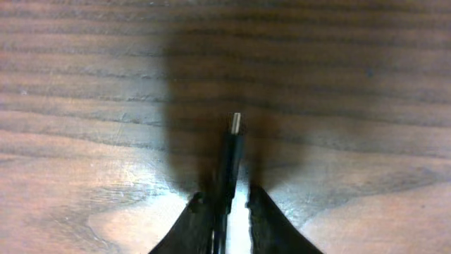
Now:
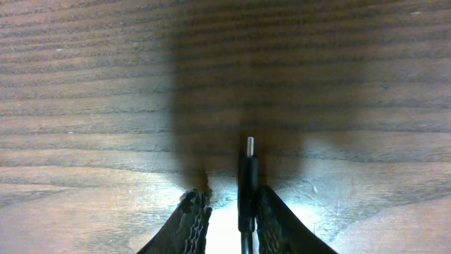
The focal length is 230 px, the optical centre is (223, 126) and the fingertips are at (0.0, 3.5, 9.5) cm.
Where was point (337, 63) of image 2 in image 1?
[325, 42]
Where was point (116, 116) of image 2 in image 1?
[80, 79]
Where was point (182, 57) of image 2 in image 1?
[161, 17]
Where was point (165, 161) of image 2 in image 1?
[133, 133]
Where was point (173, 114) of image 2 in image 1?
[145, 82]
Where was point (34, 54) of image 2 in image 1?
out of view
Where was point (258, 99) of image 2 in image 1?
[239, 74]
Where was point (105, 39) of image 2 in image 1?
out of view
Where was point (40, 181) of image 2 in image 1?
out of view
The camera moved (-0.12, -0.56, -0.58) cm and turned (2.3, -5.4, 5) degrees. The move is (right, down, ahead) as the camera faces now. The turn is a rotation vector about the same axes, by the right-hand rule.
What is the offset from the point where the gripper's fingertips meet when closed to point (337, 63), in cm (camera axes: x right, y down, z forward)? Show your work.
Match in image 1: (325, 42)
Lens distortion: small
Without the rotation = (325, 42) rotated by (-2.3, 5.4, -5) degrees = (343, 39)
Shift in y = 39 - 63 = -24 px
Pixels from centre = 39 - 126 = -87 px
Depth = (focal length * move down - pixels from centre * move ahead) / shift = (230 * (-0.56) - (-87) * (-0.58)) / (-24) = (-128.8 - 50.46) / (-24) = -179.26 / (-24) = 7.5 cm
Right of the camera = (x - centre x) * depth / focal length = (337 - 223) * 7.5 / 230 = 3.7 cm
Down from the camera = (y - centre y) * depth / focal length = (63 - 126) * 7.5 / 230 = -2.1 cm
From the fingertips = (right, down, depth) - fingertips = (3.7, -2.1, 7.5) - (0.0, 3.5, 9.5) = (3.7, -5.6, -2.0) cm
Between the fingers? no
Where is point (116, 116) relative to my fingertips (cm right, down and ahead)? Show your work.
Match in image 1: (80, 79)
Lens distortion: small, but there's too little parallax to triangulate reliably
Depth ≈ 9.3 cm
Right of the camera = (x - centre x) * depth / focal length = (116 - 223) * 9.3 / 230 = -4.3 cm
Down from the camera = (y - centre y) * depth / focal length = (116 - 126) * 9.3 / 230 = -0.4 cm
From the fingertips = (right, down, depth) - fingertips = (-4.3, -0.4, 9.3) - (0.0, 3.5, 9.5) = (-4.3, -3.9, -0.2) cm
Between the fingers? no
